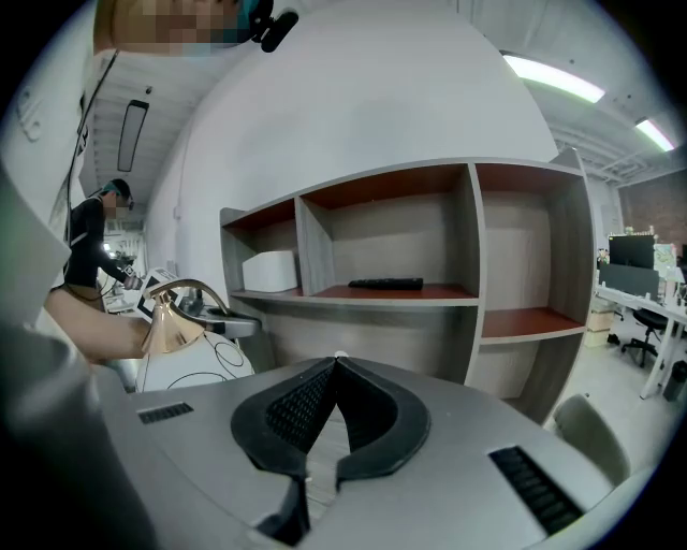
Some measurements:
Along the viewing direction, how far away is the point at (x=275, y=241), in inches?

20.0 in

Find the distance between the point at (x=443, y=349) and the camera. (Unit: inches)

13.6 in

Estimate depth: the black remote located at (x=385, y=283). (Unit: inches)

12.8 in

